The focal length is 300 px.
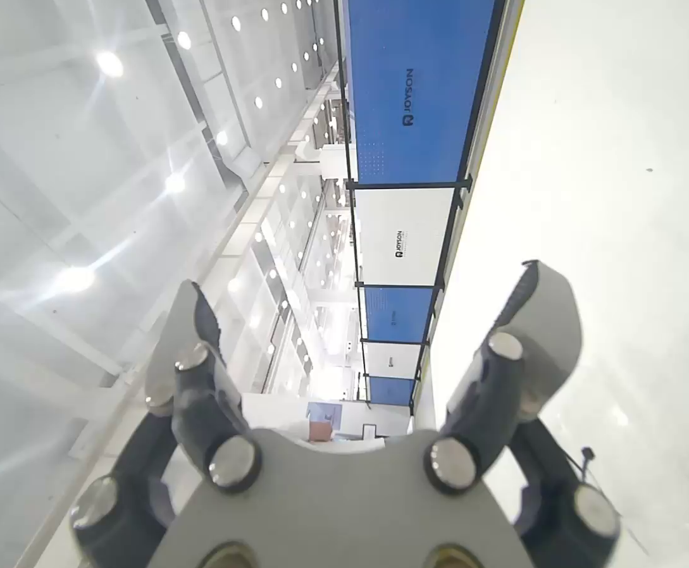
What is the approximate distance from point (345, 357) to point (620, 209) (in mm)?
6224

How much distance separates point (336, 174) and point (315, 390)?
462.9 cm

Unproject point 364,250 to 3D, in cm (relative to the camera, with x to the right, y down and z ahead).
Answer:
(24.4, -37.7, 304.0)

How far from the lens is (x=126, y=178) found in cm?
311.3

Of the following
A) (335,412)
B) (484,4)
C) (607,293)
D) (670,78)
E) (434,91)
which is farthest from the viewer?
(335,412)

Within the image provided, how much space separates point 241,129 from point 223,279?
8.094 feet

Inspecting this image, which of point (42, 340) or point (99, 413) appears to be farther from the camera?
point (99, 413)

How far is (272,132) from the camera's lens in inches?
211.32

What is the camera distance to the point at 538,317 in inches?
3.22

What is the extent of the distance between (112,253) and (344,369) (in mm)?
4400

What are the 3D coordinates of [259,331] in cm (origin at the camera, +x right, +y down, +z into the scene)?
(-164.1, 92.0, 581.6)

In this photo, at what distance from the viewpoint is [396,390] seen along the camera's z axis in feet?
15.155

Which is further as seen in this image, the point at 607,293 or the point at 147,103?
the point at 147,103

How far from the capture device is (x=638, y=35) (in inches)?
6.19

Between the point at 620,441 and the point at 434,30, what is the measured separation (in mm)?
2201

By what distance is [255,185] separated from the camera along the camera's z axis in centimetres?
558.1

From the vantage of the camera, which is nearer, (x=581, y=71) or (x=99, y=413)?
(x=581, y=71)

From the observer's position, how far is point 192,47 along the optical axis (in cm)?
325.8

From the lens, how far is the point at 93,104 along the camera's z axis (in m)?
2.594

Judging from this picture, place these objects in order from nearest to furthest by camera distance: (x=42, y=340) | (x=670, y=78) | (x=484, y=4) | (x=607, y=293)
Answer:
(x=670, y=78) < (x=607, y=293) < (x=484, y=4) < (x=42, y=340)

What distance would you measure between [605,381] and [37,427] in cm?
445.5

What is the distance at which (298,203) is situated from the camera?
628.2 cm

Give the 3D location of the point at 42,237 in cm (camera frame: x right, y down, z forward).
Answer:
(-270.8, -42.8, 260.3)
